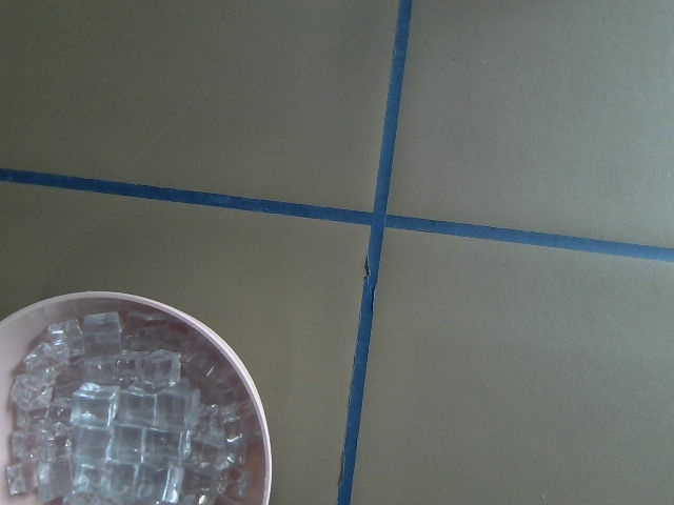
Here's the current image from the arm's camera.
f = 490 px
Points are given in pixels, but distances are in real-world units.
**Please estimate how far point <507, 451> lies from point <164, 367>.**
Approximately 26.2 cm

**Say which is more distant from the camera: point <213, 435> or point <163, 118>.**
Point <163, 118>

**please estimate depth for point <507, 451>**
Approximately 37.5 cm

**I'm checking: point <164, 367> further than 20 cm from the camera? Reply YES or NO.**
YES

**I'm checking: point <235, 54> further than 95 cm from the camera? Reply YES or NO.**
NO

